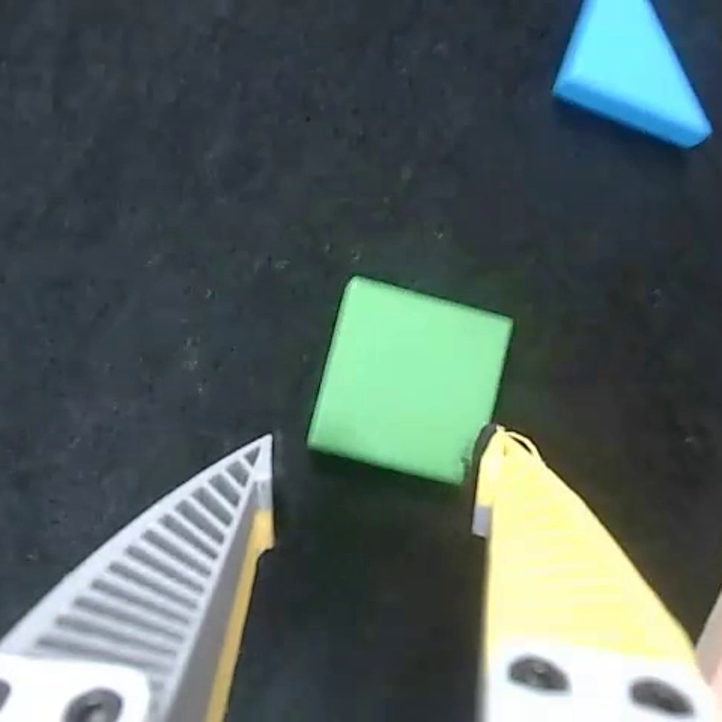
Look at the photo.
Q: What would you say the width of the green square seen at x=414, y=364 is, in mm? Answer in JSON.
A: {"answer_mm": 35}
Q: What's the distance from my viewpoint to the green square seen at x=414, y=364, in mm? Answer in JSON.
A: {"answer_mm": 139}
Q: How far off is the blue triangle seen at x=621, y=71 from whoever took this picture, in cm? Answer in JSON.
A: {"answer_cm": 14.9}
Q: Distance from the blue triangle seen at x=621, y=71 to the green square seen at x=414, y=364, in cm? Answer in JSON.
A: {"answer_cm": 7.9}
